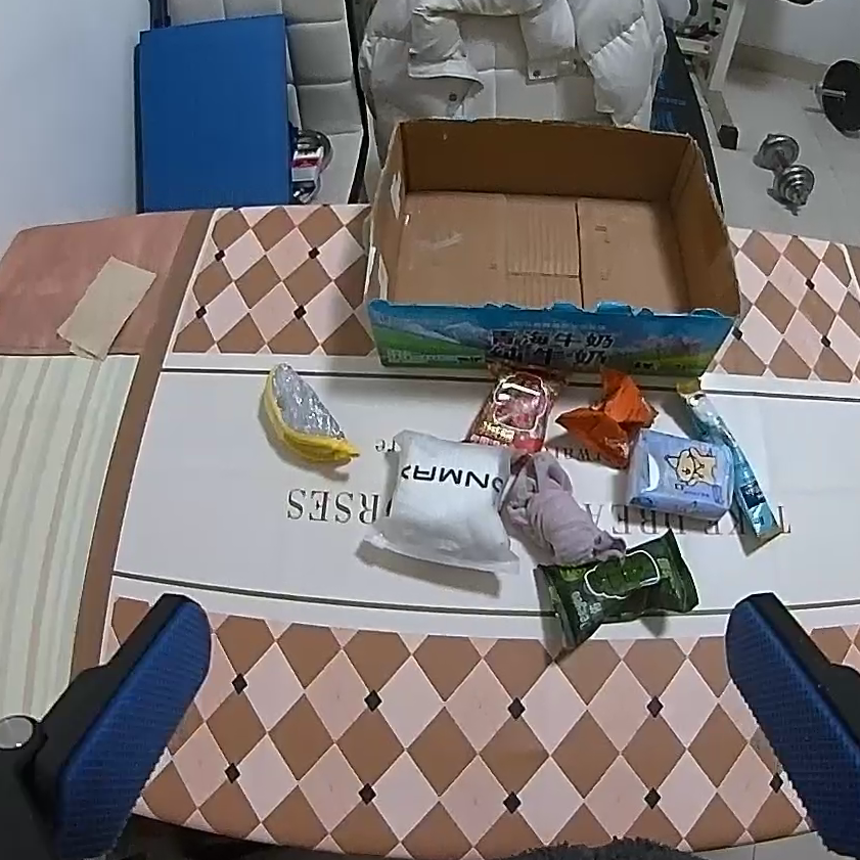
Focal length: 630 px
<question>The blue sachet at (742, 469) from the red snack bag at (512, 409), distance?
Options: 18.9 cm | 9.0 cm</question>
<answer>18.9 cm</answer>
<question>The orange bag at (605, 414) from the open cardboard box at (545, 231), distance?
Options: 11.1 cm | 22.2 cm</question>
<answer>22.2 cm</answer>
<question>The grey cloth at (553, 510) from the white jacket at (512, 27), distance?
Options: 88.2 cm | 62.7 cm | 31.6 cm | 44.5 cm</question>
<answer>88.2 cm</answer>
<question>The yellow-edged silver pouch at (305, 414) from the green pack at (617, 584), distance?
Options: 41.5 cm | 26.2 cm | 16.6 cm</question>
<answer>26.2 cm</answer>
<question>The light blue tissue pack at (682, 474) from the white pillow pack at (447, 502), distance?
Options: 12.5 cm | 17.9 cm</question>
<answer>17.9 cm</answer>
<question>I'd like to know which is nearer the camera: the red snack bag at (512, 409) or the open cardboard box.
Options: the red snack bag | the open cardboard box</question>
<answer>the red snack bag</answer>
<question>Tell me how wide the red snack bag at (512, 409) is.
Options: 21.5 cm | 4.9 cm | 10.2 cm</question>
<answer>4.9 cm</answer>
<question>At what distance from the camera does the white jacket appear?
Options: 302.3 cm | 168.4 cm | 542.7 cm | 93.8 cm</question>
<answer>93.8 cm</answer>
